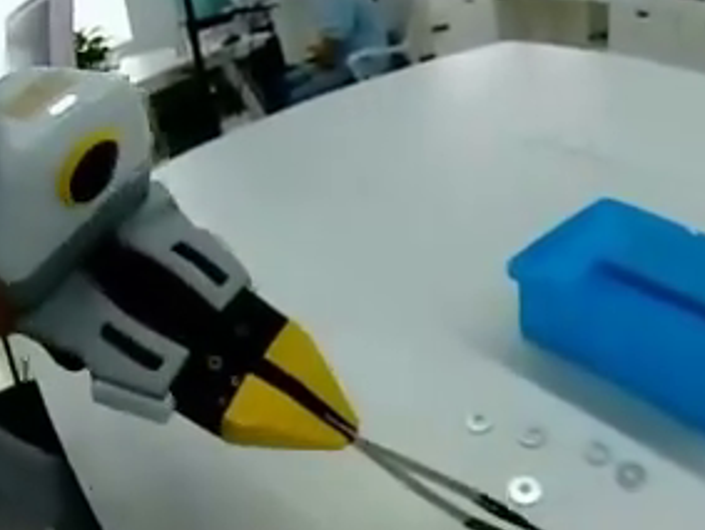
Estimate the camera's range to the surface at (372,215).
~0.496 m

Could you tell me how far apart the surface at (215,217) and the surface at (459,451) really are?
~0.400 m

So how far is the surface at (541,250) from the surface at (212,197)?
~0.422 m

Roughly how far is the surface at (516,262) from the surface at (267,18) in the actual scene?
~2.424 m

Check whether the surface at (459,451) lies at a greater depth than the surface at (541,250). (yes/no)
no

